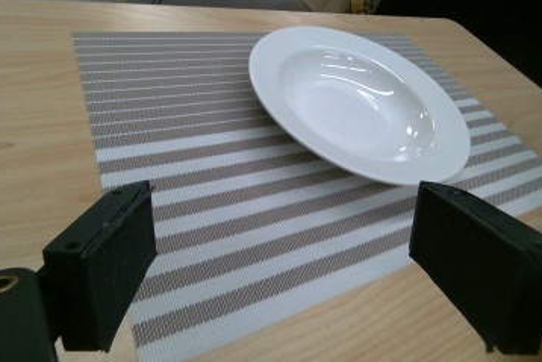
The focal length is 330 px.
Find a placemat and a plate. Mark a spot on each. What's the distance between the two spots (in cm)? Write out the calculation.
Placemat: at (282, 230), depth ≈ 23.0 cm
Plate: at (351, 99), depth ≈ 33.9 cm
Difference in the image plane ≈ 14.4 cm
Depth difference = 33.9 − 23.0 = 10.9 cm
Straight-line distance = √(difference in the image plane² + depth difference²) = √(14.4² + 10.9²) = 18.1 cm
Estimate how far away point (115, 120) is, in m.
0.251
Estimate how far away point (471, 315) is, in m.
0.072
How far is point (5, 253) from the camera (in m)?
0.175
